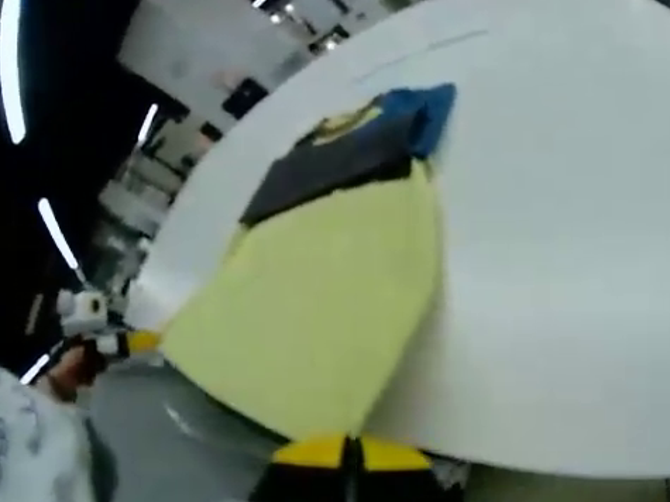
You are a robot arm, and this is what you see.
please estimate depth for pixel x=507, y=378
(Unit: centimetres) 12.9 cm
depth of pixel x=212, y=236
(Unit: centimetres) 61.0 cm
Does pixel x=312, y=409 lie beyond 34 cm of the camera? no
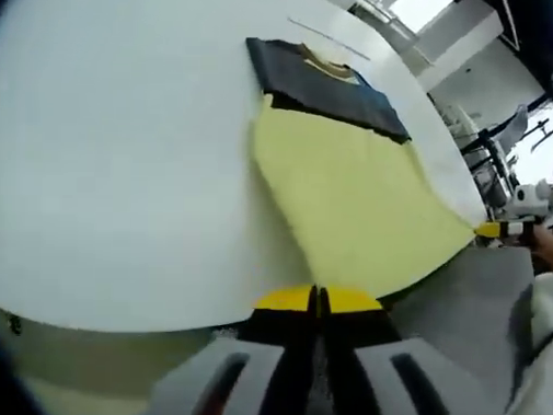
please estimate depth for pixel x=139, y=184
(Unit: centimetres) 16.3 cm
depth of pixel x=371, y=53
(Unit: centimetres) 61.4 cm
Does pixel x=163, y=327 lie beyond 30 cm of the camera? no
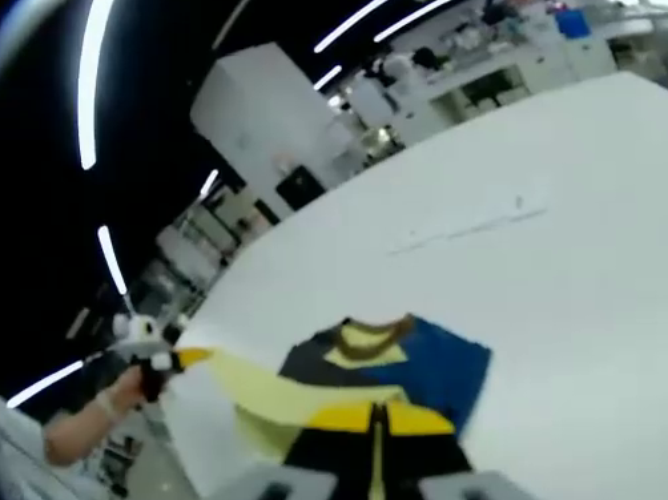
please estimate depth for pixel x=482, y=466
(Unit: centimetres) 14.8 cm
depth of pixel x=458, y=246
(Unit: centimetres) 38.1 cm
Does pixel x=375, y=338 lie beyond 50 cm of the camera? no
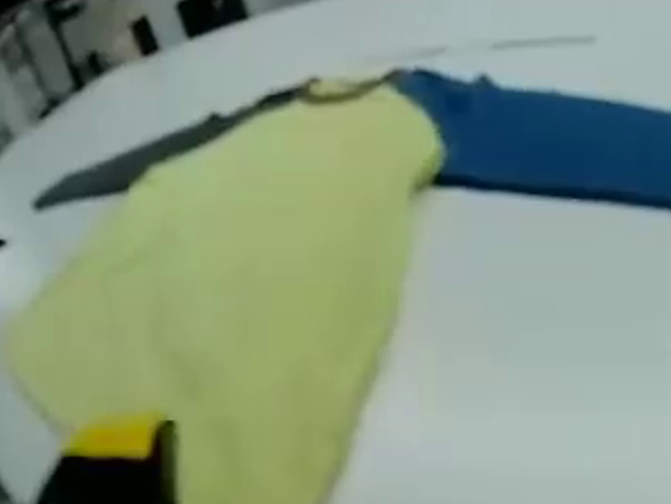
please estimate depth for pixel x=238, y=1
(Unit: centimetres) 254.6 cm
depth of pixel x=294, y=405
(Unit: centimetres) 20.5 cm
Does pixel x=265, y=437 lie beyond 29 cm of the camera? no
